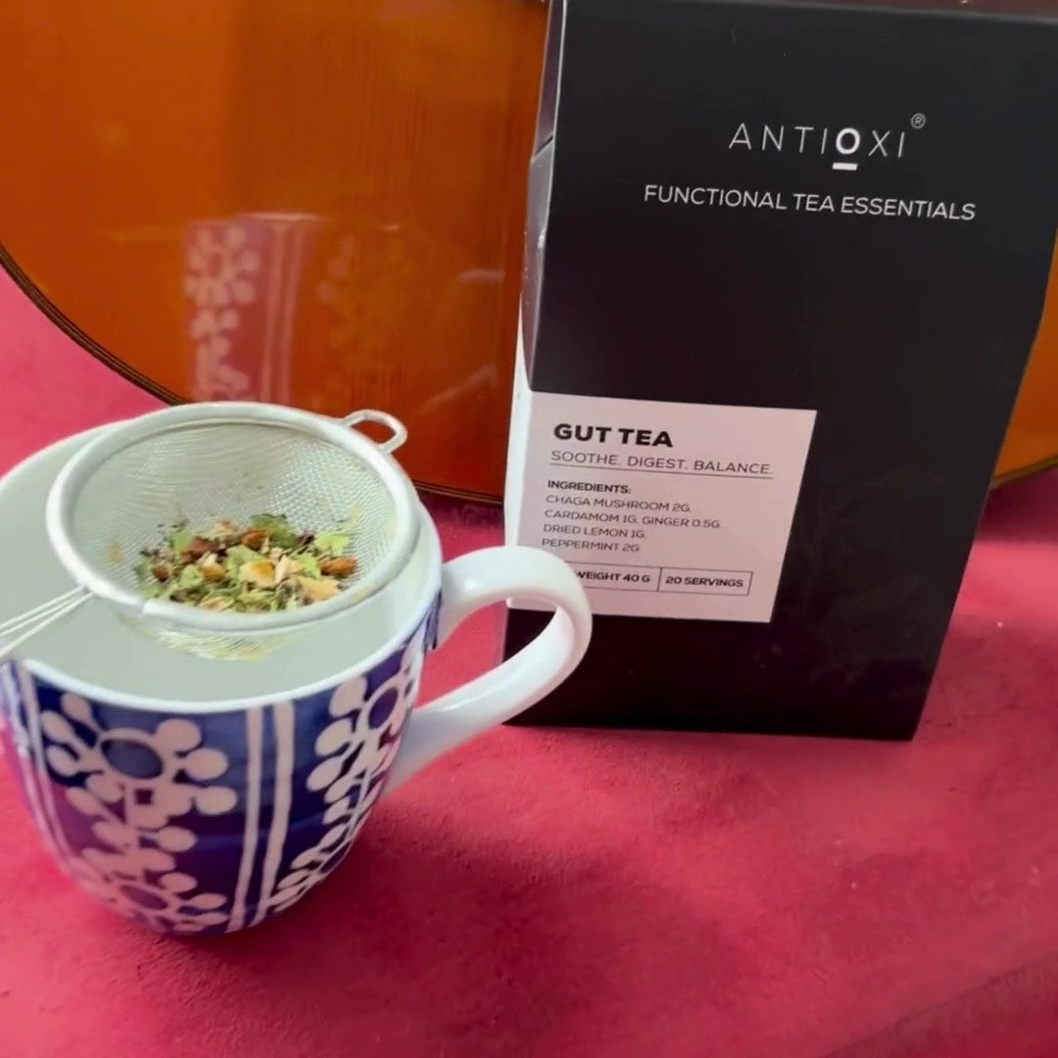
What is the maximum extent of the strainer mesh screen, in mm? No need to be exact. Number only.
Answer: 61
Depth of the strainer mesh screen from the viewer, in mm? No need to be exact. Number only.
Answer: 411
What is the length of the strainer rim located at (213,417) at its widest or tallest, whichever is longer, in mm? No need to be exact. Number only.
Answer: 67
